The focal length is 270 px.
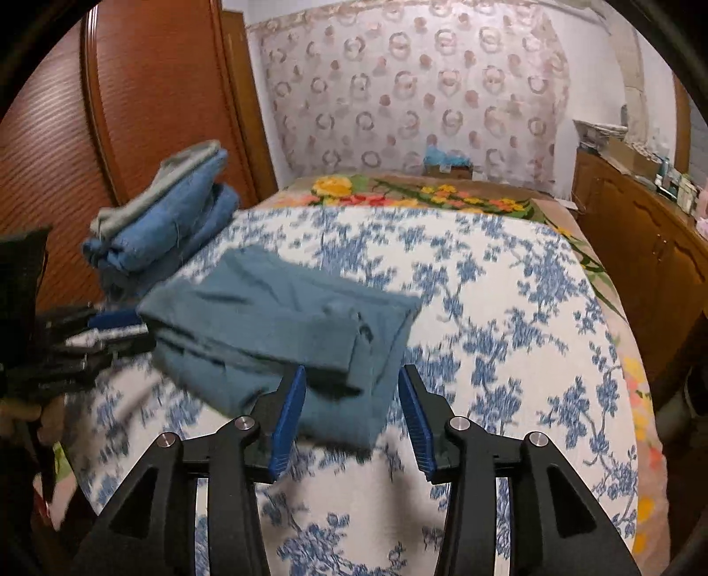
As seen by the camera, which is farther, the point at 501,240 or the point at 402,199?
the point at 402,199

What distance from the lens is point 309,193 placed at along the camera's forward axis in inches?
46.10

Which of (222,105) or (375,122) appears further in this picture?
(375,122)

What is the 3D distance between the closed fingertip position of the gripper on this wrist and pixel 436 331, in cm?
10.9

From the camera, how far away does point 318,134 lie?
184.8 cm

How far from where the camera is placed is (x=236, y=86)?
92.5cm

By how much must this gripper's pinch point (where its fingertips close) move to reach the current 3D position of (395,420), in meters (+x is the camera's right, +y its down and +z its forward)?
(0.028, 0.035, 0.036)

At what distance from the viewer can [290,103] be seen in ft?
5.62

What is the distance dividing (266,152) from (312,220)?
6.602 feet

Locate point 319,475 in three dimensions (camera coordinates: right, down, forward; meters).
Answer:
(-0.019, 0.100, 0.145)

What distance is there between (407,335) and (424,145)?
1.92 meters

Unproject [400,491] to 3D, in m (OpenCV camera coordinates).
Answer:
(0.029, 0.104, 0.132)

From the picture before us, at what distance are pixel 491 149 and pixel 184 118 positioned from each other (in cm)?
181.7

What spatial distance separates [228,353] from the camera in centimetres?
18.4

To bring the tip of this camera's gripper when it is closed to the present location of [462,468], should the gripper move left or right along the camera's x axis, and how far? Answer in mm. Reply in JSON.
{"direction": "right", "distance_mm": 27}

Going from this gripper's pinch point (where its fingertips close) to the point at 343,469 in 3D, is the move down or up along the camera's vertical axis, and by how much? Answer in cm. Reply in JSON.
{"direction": "down", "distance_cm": 6.0}

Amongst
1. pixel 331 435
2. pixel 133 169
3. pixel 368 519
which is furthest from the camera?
pixel 133 169

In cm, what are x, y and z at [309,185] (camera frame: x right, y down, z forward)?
(-19.6, -59.1, 125.8)

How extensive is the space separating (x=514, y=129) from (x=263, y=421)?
210.3 cm

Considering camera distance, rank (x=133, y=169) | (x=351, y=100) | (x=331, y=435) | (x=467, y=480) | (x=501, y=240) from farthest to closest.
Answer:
(x=351, y=100) → (x=133, y=169) → (x=501, y=240) → (x=331, y=435) → (x=467, y=480)

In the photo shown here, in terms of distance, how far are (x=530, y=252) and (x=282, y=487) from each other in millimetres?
338

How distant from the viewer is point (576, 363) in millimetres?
164

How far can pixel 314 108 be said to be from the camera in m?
1.70

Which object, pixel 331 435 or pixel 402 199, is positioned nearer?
pixel 331 435

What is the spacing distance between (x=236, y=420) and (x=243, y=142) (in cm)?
140.9

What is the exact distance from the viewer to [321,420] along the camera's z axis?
155 millimetres

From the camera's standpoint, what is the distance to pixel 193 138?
2.727 feet
